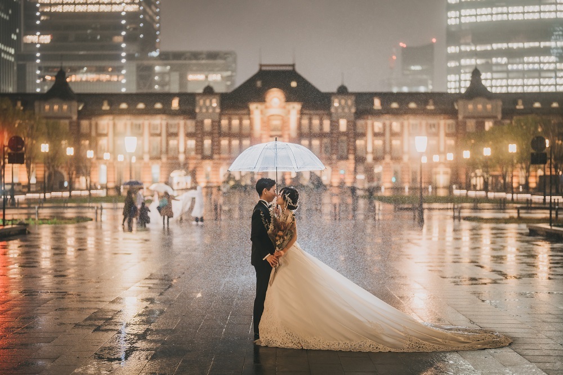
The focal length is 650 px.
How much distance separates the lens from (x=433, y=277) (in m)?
11.9

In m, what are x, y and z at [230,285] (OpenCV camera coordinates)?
(-0.87, 1.66, 11.05)

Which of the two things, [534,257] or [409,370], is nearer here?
[409,370]

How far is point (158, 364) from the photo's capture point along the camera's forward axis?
6.25m

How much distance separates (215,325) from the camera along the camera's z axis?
314 inches

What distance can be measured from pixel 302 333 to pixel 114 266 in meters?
7.59

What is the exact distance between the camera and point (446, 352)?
22.0 ft

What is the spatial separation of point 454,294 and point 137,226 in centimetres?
1575

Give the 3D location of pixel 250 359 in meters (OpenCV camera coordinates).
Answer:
(-0.31, 1.70, 6.44)

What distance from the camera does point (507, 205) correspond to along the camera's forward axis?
1571 inches

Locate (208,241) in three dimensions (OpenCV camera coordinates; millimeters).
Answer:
(-2102, 1550, 18750)

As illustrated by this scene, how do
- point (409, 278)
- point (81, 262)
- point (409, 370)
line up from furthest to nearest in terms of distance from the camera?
point (81, 262) > point (409, 278) > point (409, 370)

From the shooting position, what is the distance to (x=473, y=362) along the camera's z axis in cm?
629

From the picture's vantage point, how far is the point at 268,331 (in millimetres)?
6859

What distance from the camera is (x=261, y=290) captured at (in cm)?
708

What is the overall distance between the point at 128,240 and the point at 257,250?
510 inches

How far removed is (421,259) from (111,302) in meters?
7.58

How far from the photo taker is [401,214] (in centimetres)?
3134

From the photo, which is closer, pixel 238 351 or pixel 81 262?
pixel 238 351

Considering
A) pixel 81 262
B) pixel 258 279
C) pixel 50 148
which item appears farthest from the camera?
pixel 50 148

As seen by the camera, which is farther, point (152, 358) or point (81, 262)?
point (81, 262)

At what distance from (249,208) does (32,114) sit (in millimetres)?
30872

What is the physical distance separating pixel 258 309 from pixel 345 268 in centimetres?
613
